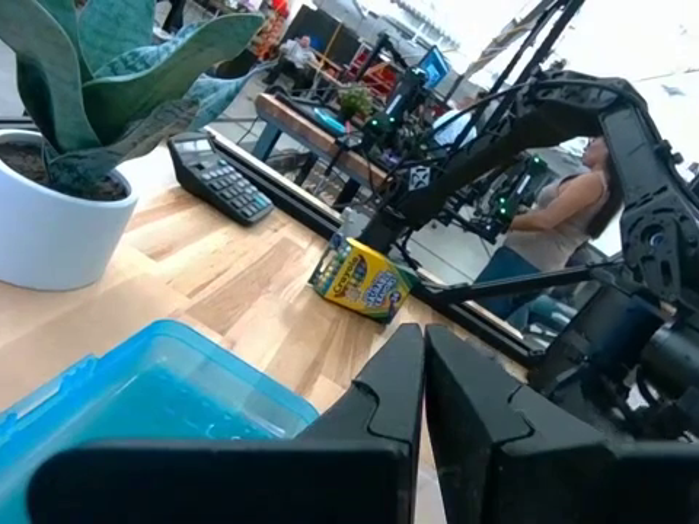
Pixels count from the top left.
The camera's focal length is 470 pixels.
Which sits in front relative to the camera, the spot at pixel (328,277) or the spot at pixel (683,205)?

the spot at pixel (683,205)

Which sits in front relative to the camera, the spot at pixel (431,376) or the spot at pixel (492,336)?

the spot at pixel (431,376)

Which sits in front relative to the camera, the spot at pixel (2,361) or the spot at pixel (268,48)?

the spot at pixel (2,361)

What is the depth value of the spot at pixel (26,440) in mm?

It's roughly 237 mm from the lens.

